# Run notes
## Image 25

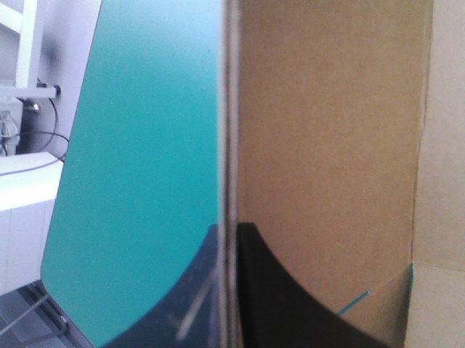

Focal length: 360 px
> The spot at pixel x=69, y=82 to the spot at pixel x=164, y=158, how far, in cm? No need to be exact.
166 centimeters
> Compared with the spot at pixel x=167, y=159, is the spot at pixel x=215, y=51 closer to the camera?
Yep
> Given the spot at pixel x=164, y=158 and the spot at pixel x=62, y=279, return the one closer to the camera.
The spot at pixel x=164, y=158
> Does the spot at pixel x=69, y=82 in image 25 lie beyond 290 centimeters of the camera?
Nope
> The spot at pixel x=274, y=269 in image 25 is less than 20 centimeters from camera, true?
Yep
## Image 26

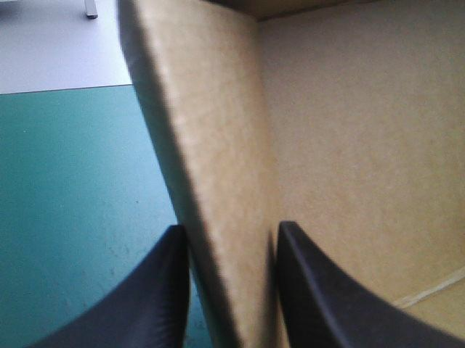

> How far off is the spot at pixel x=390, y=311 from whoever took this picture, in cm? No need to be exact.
7 centimeters
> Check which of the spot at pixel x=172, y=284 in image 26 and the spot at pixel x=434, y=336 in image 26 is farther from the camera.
The spot at pixel x=172, y=284 in image 26
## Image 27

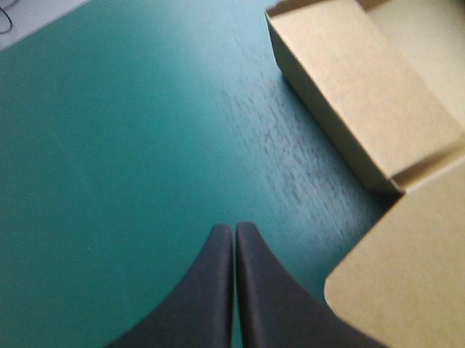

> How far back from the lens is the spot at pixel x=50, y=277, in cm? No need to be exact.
45 centimeters
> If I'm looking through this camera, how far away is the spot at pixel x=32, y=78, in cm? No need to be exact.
54 centimeters
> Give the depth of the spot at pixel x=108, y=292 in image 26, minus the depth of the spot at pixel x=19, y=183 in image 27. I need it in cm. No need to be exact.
-14 centimeters
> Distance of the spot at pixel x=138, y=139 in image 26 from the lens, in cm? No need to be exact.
46 centimeters
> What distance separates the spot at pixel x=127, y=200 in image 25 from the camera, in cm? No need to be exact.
49 centimeters
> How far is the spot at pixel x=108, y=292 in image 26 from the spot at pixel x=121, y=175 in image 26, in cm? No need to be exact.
13 centimeters
